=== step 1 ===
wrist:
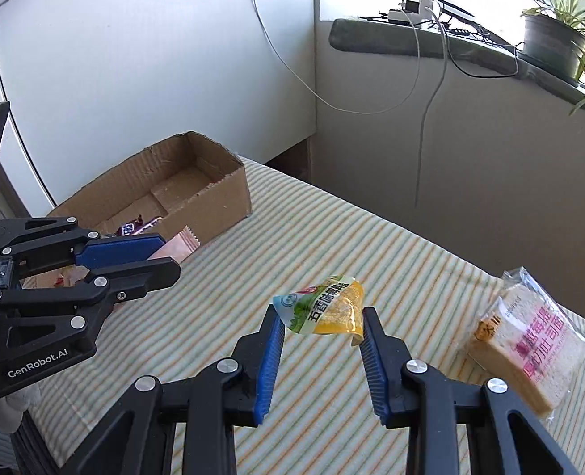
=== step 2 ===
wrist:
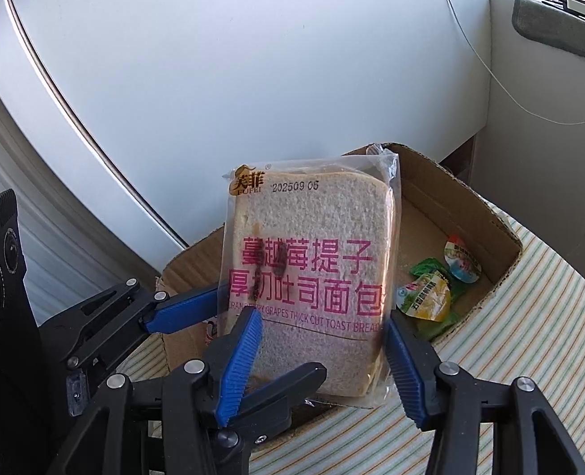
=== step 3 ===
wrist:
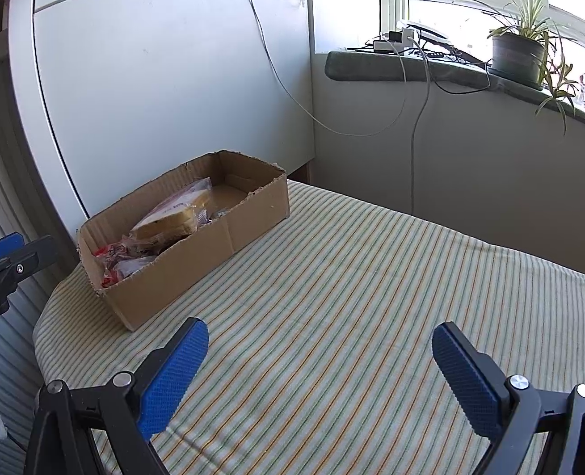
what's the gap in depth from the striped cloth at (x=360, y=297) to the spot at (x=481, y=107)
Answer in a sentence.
That's about 18.0 centimeters.
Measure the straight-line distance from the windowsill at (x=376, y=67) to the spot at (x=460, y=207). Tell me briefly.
Roughly 39.8 centimeters.
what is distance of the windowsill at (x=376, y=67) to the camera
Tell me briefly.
Close to 53.5 centimeters.
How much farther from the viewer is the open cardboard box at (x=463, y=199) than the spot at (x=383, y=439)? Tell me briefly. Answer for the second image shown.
Around 3.6 centimeters, I think.
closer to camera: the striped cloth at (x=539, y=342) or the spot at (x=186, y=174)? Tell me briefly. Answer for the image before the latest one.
The striped cloth at (x=539, y=342), by the look of it.
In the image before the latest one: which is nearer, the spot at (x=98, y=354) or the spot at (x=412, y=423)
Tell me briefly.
Going with the spot at (x=98, y=354).
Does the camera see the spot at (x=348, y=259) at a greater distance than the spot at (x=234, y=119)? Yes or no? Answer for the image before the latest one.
no
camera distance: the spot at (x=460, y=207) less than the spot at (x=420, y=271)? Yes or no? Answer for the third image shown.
no
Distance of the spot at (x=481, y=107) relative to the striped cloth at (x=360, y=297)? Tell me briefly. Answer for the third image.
Somewhere around 50.5 centimeters.
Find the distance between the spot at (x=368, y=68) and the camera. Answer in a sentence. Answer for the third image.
I'd say 54.8 centimeters.
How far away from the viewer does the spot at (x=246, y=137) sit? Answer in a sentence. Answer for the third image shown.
It's about 56.2 centimeters away.
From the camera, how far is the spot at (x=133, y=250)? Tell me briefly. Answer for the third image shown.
Roughly 28.8 centimeters from the viewpoint.
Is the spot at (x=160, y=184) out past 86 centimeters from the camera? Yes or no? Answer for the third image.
no
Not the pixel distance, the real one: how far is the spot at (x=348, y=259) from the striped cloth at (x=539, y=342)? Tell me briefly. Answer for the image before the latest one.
Roughly 19.0 centimeters in a straight line.
